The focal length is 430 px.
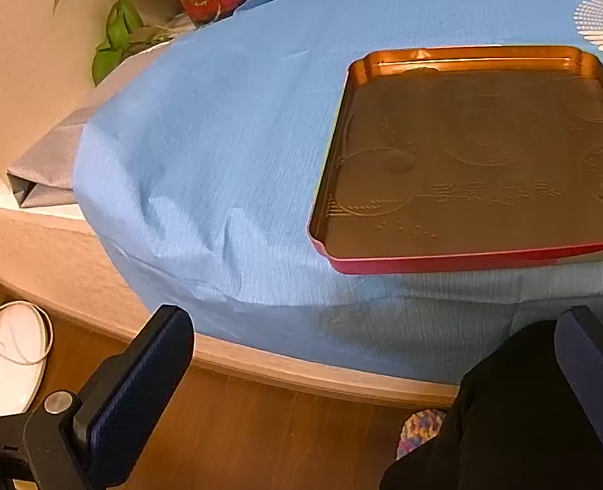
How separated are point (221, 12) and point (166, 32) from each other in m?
0.099

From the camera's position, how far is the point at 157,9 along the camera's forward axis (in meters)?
0.663

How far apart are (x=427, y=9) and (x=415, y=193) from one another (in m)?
0.326

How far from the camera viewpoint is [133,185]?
35.4 cm

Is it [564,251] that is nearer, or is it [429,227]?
[564,251]

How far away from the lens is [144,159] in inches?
14.56

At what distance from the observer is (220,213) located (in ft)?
1.098

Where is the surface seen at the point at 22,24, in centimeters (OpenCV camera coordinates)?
(-40.7, -27.9, 45.0)

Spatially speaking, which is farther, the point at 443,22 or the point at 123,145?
the point at 443,22

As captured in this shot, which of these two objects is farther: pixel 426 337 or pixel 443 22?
pixel 443 22

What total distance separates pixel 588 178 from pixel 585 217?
3.8 centimetres

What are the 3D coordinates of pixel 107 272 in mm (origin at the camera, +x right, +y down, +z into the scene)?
(-312, 52, 643)

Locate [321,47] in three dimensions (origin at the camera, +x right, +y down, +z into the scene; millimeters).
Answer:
(18, -228, 466)

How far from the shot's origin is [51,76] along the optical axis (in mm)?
526

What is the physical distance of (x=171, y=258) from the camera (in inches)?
13.26

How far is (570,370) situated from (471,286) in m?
0.170

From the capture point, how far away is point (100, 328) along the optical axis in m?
0.948

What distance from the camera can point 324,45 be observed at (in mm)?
470

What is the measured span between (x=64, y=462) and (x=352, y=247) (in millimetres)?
242

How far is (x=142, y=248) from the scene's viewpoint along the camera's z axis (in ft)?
1.144

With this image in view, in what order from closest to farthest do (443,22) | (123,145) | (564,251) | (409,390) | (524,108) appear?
(564,251) < (524,108) < (123,145) < (443,22) < (409,390)

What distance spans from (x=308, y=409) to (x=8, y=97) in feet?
2.326

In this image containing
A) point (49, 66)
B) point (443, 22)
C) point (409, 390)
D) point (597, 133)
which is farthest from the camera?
point (409, 390)
